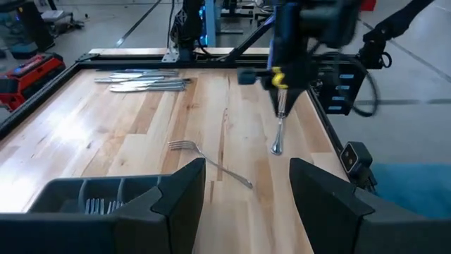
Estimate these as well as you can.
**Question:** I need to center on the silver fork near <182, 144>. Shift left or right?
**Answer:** left

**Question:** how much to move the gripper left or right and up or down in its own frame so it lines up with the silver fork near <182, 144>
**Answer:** 10.7cm to the left / 14.1cm down

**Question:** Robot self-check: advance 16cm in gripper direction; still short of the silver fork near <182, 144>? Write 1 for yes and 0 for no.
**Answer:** 1

